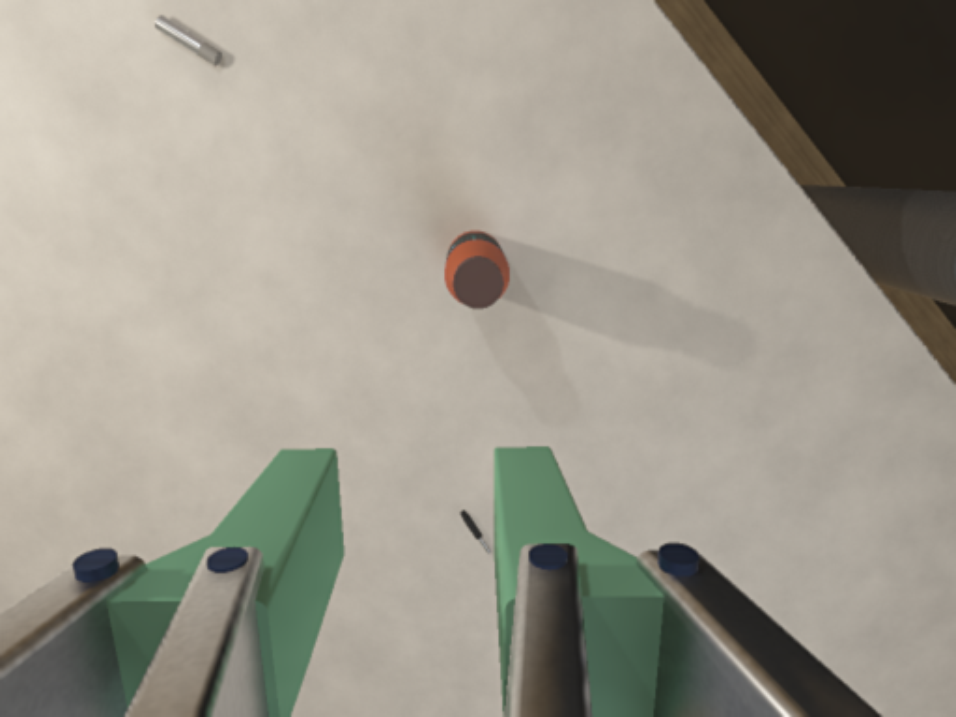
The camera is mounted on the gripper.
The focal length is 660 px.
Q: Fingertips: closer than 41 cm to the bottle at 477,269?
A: Yes.
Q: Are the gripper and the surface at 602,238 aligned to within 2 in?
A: No.
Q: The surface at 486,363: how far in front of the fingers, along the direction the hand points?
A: Still 39.9 cm.
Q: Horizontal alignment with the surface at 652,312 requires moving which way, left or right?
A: Should be right.
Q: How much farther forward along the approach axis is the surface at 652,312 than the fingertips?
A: 40.2 cm in the pointing direction.
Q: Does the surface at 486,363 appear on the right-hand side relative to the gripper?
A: Yes.
